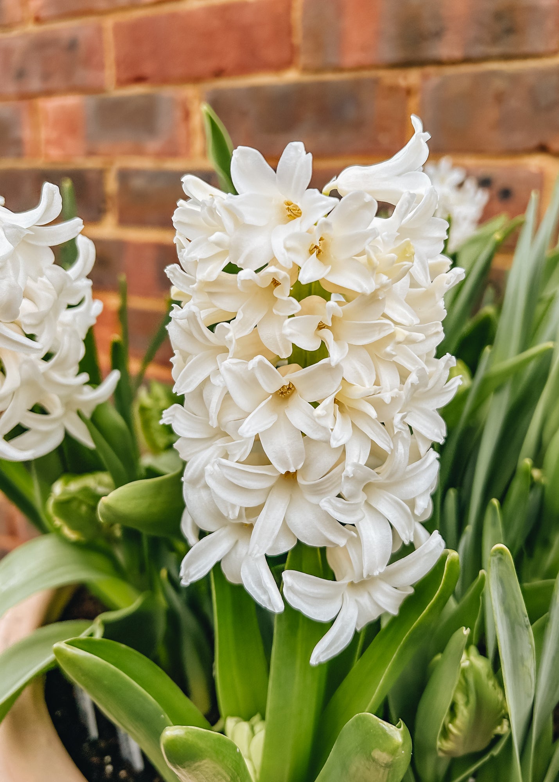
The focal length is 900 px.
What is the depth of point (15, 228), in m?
0.424
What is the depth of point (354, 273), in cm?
39.2
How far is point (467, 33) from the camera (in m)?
0.752
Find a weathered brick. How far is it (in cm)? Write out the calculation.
Pixel: (317, 115)
Opposite edges: (217, 112), (408, 118)
Span in pixels = √((408 − 217)² + (118 − 112)²) = 191 px
Actual span ≈ 18.0 cm
Depth = focal length × actual span ÷ span in pixels = 900 × 18.0 ÷ 191 = 84.8 cm
